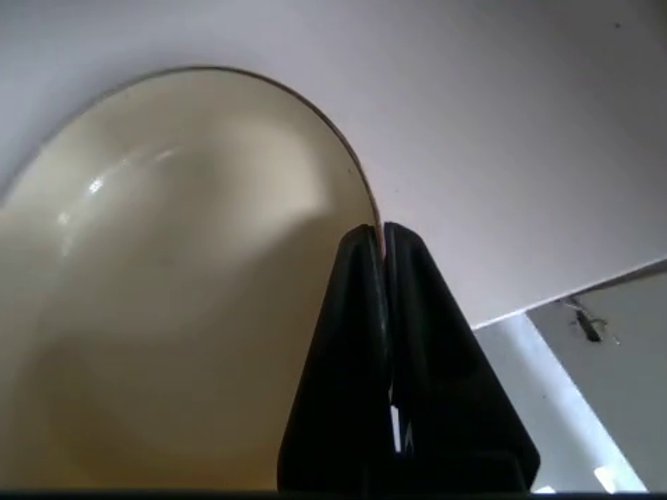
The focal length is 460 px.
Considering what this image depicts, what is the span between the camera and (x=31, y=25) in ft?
0.610

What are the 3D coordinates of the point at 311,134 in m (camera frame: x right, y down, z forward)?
(-0.007, -0.038, 0.149)

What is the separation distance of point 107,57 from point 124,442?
0.144 m

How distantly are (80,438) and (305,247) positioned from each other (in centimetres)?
9.8

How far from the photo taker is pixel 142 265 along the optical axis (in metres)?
0.169

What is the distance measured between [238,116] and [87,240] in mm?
75

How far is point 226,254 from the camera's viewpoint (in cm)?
16.3

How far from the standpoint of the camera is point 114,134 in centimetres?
16.5

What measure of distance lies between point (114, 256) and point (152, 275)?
0.65 inches

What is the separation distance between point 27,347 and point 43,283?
23mm

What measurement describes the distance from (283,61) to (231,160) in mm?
40

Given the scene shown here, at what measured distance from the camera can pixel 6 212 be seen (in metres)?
0.162

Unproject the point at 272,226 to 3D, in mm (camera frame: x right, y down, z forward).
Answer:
(-21, -8, 158)

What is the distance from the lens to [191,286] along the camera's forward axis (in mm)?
165

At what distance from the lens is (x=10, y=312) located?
0.162 meters

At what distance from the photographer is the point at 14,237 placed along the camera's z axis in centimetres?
16.5

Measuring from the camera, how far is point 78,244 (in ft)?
0.565

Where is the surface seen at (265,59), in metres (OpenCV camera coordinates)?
(-0.025, -0.069, 0.165)
